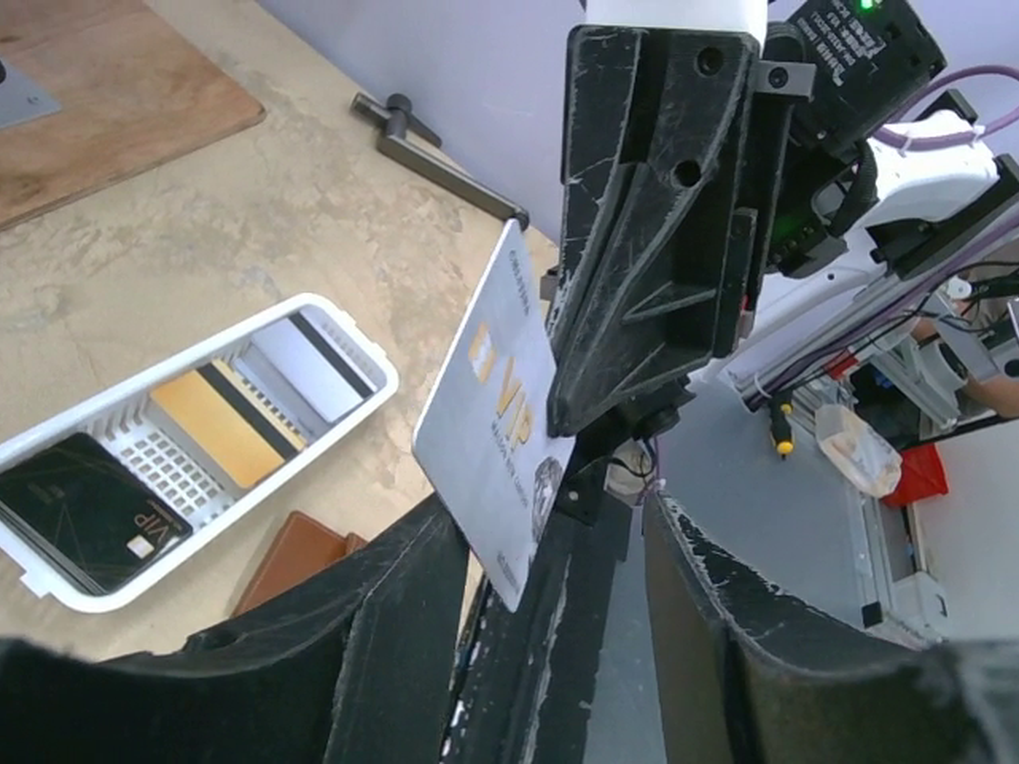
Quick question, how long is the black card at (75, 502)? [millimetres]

About 84 mm.

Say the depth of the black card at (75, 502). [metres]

About 0.369 m.

